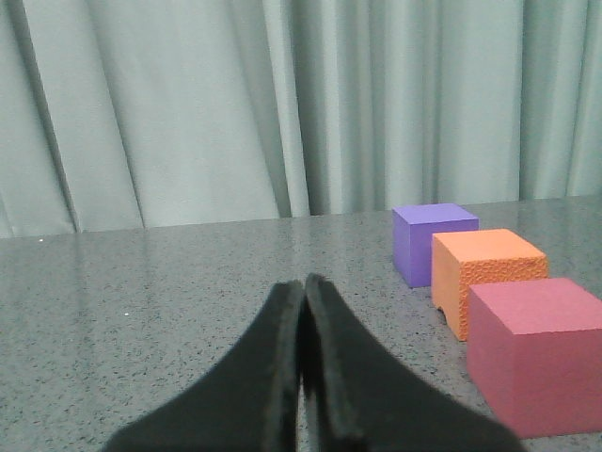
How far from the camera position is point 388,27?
634mm

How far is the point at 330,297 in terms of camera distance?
0.11 metres

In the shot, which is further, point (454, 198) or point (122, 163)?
point (454, 198)

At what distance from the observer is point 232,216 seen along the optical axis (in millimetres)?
674

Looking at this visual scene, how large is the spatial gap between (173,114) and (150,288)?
0.28 metres

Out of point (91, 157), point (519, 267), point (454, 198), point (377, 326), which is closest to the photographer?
point (519, 267)

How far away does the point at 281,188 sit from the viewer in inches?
27.04

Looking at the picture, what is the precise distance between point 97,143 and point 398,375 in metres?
0.64

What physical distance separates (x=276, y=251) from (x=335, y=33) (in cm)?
30.7

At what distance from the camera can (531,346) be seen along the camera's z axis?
223 mm

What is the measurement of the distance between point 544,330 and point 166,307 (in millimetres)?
303

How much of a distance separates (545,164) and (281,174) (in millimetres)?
380

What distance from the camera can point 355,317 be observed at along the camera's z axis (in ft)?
0.32

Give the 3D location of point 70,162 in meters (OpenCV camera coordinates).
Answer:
(-0.319, -0.059, 0.640)

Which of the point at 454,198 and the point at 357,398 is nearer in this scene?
the point at 357,398

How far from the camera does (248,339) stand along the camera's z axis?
0.09 meters

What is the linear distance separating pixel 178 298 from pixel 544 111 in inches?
21.79

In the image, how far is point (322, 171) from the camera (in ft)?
2.27

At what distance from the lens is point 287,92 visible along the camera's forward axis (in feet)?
2.09

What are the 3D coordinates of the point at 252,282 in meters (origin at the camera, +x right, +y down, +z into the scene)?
(-0.048, 0.076, 0.450)

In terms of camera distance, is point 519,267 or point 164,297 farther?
point 164,297

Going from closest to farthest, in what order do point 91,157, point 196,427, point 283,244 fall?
point 196,427
point 283,244
point 91,157

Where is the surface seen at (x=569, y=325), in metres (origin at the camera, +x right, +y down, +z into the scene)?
(0.130, 0.058, 0.225)
